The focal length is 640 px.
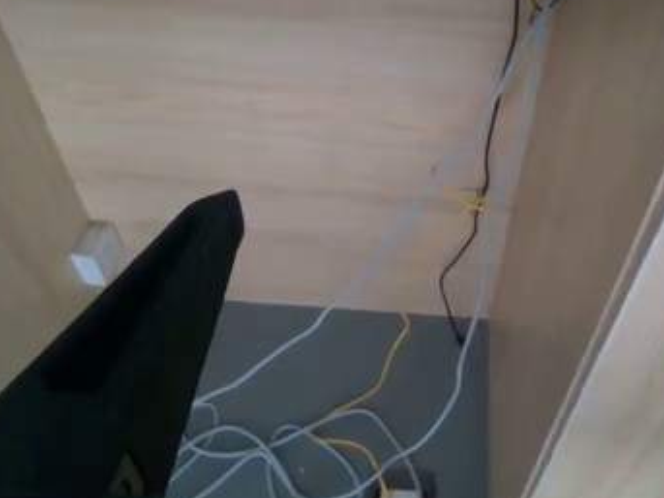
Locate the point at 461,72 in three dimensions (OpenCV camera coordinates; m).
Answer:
(0.176, -0.236, 0.860)

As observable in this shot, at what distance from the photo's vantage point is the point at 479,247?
1091 millimetres

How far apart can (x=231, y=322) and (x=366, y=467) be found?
390 millimetres

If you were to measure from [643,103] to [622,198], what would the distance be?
0.233 feet

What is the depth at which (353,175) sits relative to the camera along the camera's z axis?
3.397 ft

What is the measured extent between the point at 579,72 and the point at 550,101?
14.4 centimetres

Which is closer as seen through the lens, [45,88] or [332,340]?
[45,88]

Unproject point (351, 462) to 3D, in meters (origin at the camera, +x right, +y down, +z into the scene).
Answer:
(0.038, 0.353, 1.096)

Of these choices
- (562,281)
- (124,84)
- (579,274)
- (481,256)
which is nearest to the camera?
(579,274)

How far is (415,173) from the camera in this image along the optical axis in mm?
1006

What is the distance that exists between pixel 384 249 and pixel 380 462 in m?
0.36

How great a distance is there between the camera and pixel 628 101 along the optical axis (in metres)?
0.44

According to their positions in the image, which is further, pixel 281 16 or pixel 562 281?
pixel 281 16

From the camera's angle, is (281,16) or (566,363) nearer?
(566,363)

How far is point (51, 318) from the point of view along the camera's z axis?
1134 millimetres

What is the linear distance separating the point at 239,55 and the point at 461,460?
2.376 ft

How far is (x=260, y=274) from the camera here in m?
1.26

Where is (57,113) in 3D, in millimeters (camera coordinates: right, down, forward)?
(-399, -202, 1056)

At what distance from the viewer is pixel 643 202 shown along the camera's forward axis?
39.6cm

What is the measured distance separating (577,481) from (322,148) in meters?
0.60

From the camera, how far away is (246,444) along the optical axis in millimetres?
1136

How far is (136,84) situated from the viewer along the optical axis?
3.237 feet

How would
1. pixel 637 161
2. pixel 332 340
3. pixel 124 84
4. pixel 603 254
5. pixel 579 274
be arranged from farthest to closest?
1. pixel 332 340
2. pixel 124 84
3. pixel 579 274
4. pixel 603 254
5. pixel 637 161
